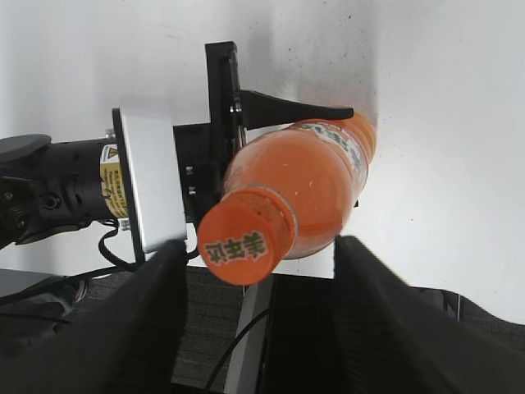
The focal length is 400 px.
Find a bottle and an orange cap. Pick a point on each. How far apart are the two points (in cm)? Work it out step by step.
Bottle: at (294, 184), depth ≈ 15.9 cm
Orange cap: at (247, 233), depth ≈ 13.6 cm
Gap in the image plane ≈ 2.4 cm
Depth gap = 15.9 − 13.6 = 2.3 cm
Straight-line distance = √(gap in the image plane² + depth gap²) = √(2.4² + 2.3²) = 3.3 cm
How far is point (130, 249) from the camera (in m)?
0.446
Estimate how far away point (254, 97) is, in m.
0.260
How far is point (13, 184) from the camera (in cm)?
25.8
